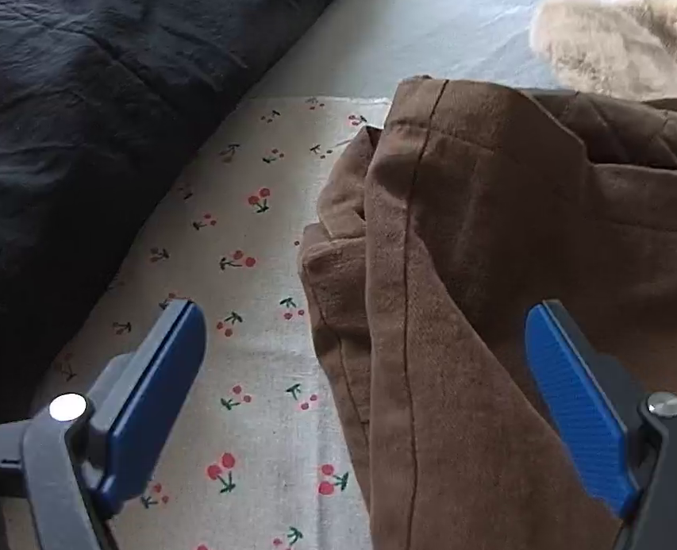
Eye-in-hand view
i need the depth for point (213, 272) 24 centimetres
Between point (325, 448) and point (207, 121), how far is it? 17 centimetres
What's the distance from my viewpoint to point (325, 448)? 19 centimetres
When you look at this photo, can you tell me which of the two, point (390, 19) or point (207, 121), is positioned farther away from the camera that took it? Point (390, 19)
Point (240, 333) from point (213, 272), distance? 4 centimetres
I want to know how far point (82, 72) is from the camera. 20 centimetres
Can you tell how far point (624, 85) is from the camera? 21 centimetres
